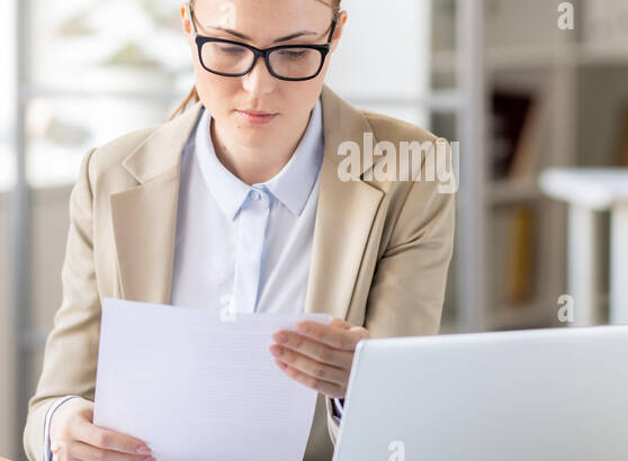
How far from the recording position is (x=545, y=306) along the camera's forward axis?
5026mm

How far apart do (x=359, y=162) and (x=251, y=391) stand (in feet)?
1.43

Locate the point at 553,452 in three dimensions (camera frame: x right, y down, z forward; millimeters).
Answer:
(213, 198, 1350)

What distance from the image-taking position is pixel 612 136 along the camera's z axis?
5.16 metres

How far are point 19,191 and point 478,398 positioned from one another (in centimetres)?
233

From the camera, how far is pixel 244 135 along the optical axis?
194 cm

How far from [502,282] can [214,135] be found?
3.04 meters

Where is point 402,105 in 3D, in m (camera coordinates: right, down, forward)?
(0.19, -0.27, 3.20)

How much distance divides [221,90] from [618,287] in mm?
2427

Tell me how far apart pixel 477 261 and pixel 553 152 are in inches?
83.1

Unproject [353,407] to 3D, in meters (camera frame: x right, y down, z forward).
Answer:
(0.03, 0.14, 1.23)

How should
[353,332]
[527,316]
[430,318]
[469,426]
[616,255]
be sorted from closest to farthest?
[469,426] < [353,332] < [430,318] < [616,255] < [527,316]

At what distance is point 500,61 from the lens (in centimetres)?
467

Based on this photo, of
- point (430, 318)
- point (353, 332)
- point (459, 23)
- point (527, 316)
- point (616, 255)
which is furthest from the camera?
point (527, 316)

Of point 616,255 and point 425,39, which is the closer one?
point 425,39

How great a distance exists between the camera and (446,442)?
1288mm

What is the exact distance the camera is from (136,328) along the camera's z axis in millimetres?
1587

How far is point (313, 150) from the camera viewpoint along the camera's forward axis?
77.3 inches

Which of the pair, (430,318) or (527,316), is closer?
(430,318)

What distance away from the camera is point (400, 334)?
1.92m

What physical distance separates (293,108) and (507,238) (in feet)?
9.85

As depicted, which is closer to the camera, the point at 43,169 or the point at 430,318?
the point at 430,318

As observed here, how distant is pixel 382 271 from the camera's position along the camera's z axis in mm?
1945
